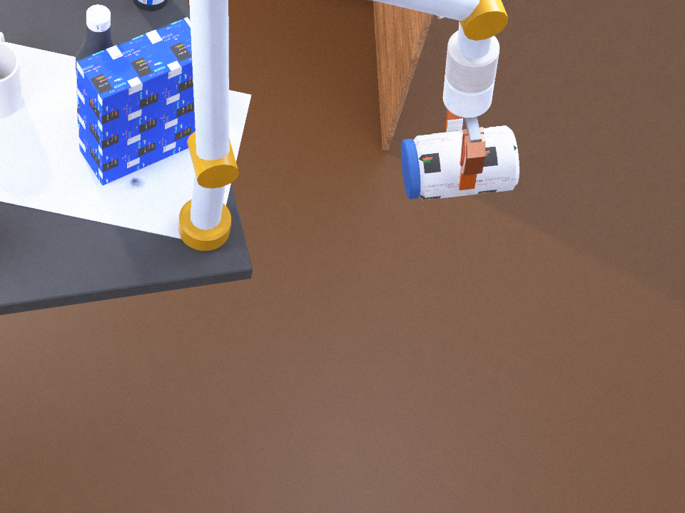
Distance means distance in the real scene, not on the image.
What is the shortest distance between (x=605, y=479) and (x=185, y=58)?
1471 mm

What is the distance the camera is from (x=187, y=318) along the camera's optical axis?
2740 millimetres

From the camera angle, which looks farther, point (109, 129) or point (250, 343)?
point (250, 343)

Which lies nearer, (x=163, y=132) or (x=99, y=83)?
(x=99, y=83)

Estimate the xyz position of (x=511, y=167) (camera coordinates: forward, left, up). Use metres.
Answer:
(1.761, -0.228, 0.120)

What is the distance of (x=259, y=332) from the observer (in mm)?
2750

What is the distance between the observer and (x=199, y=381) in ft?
8.77

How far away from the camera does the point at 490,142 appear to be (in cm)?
176.2

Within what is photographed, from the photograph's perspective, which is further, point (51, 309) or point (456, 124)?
point (51, 309)

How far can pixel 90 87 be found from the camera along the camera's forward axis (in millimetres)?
1631

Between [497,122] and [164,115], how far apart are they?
152.6 cm

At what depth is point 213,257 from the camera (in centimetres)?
175.6

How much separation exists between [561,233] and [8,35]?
1.51 meters

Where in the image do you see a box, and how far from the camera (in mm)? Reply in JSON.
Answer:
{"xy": [136, 102], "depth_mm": 1659}

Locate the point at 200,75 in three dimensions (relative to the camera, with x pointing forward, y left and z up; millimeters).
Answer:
(1439, 156, 200)

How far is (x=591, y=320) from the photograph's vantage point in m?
2.89

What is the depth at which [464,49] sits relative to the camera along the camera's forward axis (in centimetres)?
156.5

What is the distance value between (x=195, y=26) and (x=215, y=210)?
37.6 centimetres
